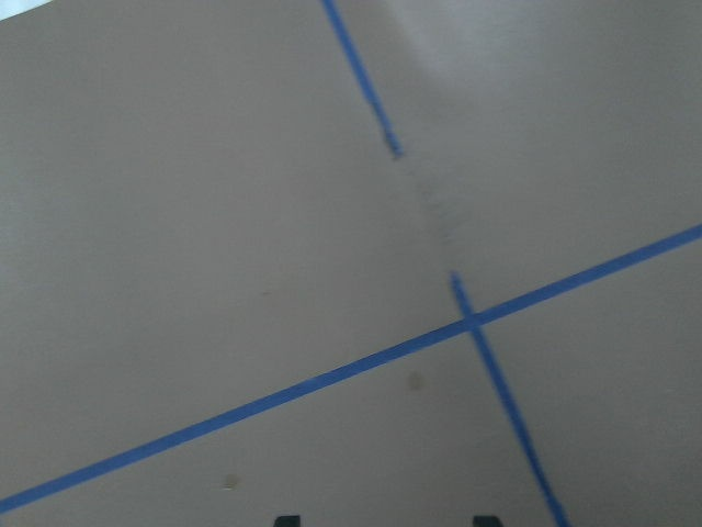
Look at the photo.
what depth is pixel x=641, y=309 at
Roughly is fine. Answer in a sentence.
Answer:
The distance between the lens and pixel x=641, y=309 is 16 in.
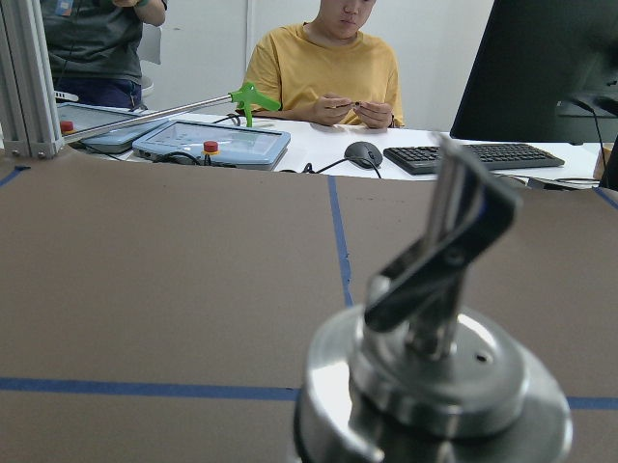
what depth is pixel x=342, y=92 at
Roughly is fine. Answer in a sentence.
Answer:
The distance between the lens and pixel x=342, y=92 is 55 in.
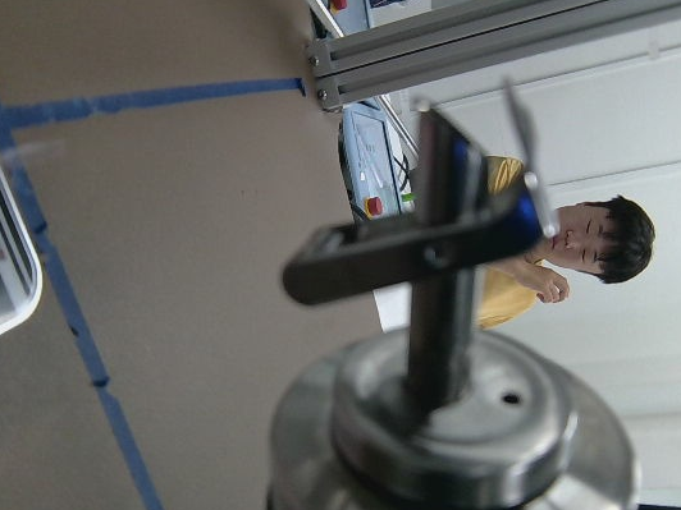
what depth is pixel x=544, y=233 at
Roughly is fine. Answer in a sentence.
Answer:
The distance between the lens and pixel x=544, y=233 is 5 in.
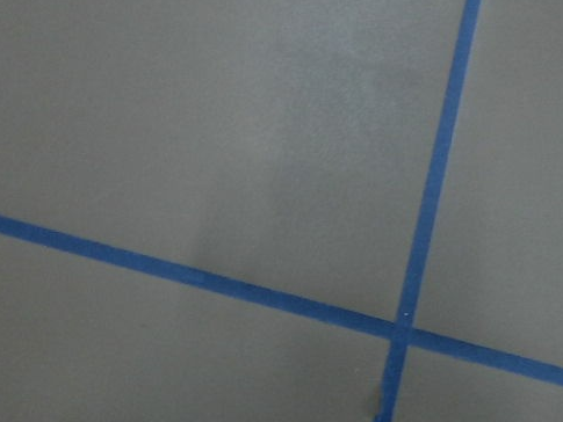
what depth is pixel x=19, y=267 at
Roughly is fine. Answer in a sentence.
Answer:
The distance between the lens and pixel x=19, y=267 is 12 in.
